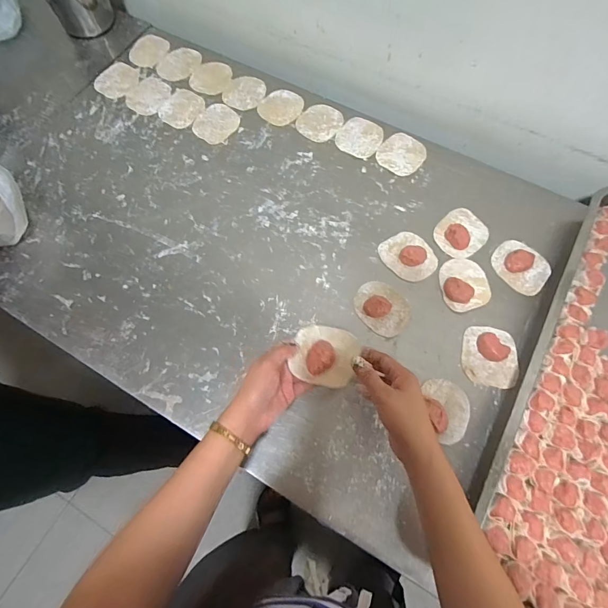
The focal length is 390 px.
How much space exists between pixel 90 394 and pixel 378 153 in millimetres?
1085

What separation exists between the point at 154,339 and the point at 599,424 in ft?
1.949

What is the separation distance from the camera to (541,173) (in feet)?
2.123

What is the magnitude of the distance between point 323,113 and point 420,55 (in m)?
0.181

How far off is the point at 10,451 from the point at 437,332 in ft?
2.716

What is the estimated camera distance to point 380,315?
1.798 feet

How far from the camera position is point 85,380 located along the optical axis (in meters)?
1.167

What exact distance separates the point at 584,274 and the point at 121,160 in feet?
2.489

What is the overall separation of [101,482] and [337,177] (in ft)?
4.044

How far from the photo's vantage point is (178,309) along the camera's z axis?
1.877ft

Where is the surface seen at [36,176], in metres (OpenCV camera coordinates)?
(-0.455, -0.218, 0.656)

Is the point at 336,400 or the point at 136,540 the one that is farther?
the point at 336,400

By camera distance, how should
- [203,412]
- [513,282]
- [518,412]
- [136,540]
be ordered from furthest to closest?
[513,282] > [203,412] > [518,412] > [136,540]

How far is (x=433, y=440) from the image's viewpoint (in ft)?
1.238

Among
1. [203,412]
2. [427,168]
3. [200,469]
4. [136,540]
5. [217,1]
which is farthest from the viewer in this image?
[217,1]

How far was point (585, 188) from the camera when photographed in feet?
2.087

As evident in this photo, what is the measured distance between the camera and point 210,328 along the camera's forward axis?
0.559m

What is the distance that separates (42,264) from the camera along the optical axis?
0.606 meters

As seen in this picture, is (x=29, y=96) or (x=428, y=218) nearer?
(x=428, y=218)

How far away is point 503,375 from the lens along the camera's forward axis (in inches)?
20.78

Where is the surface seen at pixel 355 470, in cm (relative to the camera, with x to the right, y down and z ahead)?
(6.6, 21.1, 48.9)

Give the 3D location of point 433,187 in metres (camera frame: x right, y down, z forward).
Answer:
(0.214, -0.192, 0.635)
